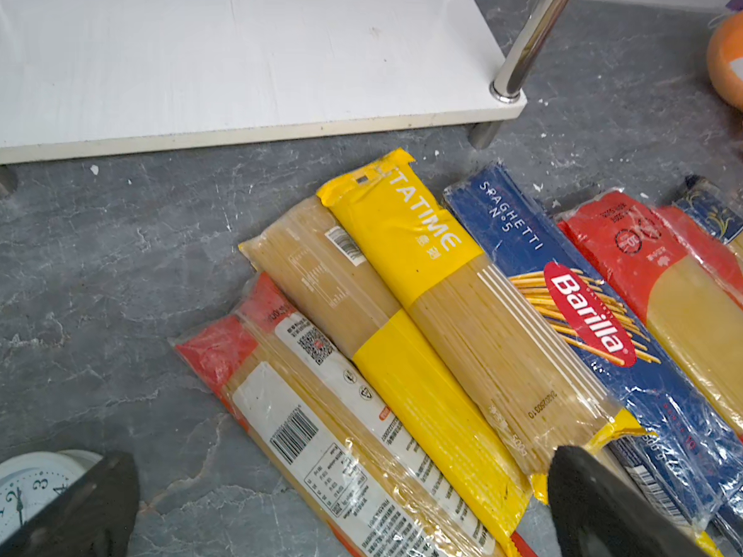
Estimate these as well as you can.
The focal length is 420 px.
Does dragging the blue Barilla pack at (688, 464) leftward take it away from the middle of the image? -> no
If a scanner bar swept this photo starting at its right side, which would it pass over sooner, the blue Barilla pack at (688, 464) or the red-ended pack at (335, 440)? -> the blue Barilla pack
